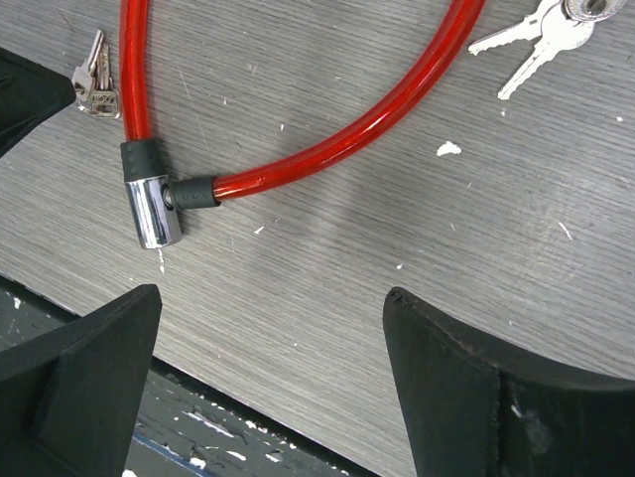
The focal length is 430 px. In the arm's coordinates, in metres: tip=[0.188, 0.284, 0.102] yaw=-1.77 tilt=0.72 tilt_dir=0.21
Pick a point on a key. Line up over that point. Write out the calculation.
Key: at (567, 34)
Spot straight below the gripper: (325, 241)
Gap right in the picture ≈ 0.100 m
Gap up in the picture ≈ 0.096 m
Picture right, in the arm's axes = (cos(yaw), sin(yaw)) = (cos(-1.77), sin(-1.77)) = (-0.198, -0.980)
Picture up, in the arm's axes = (-sin(yaw), cos(yaw)) = (0.980, -0.198)
Move = gap right × picture right + gap up × picture up = 0.100 × (-0.198, -0.980) + 0.096 × (0.980, -0.198) = (0.074, -0.117) m
Goal = tip + move = (0.188, 0.284) + (0.074, -0.117) = (0.262, 0.167) m
Length of the move = √(0.074² + (-0.117)²) = 0.138 m
Lined up before moving (within 0.02 m)? 0.138 ≥ 0.02, so no
